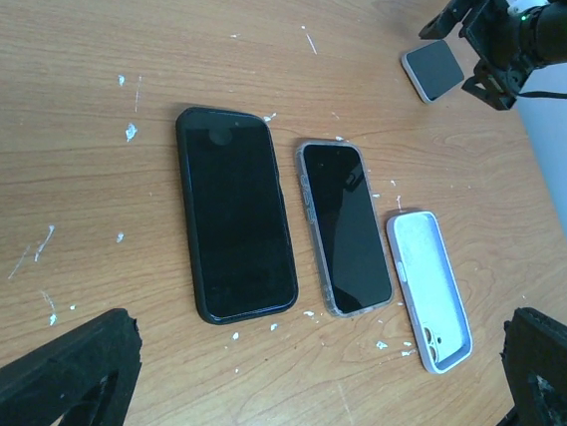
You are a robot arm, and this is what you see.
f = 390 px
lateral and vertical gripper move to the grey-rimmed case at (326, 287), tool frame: 5 millimeters to the right, then 129 millimeters down
